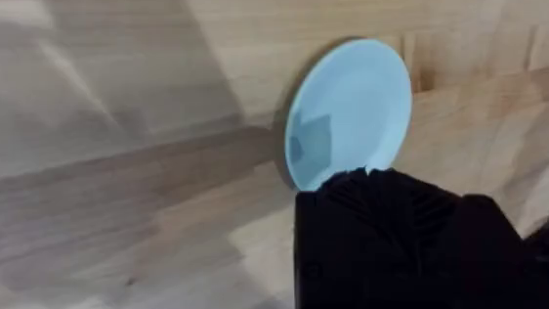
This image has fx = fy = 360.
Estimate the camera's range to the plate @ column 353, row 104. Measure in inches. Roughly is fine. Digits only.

9

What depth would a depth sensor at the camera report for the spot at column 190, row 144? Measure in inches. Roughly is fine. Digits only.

7

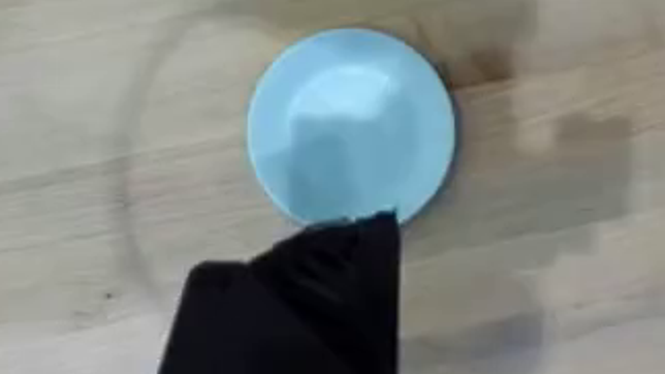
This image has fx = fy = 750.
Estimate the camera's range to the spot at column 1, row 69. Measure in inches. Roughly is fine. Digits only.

17

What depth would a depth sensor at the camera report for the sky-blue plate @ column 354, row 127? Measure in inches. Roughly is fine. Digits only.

17

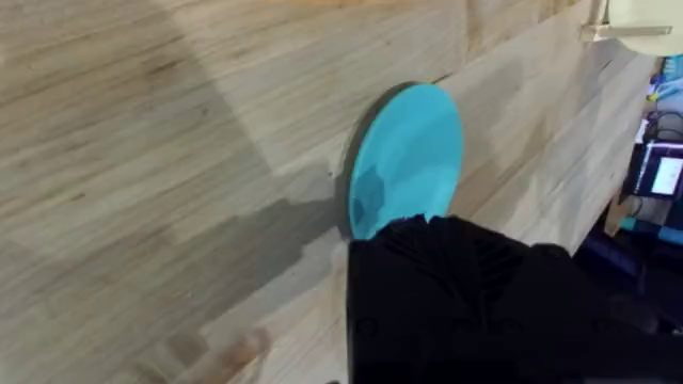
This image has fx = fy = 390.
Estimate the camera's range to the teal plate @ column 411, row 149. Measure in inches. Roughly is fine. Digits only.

10

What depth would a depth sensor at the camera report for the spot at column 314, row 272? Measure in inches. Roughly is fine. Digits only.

9

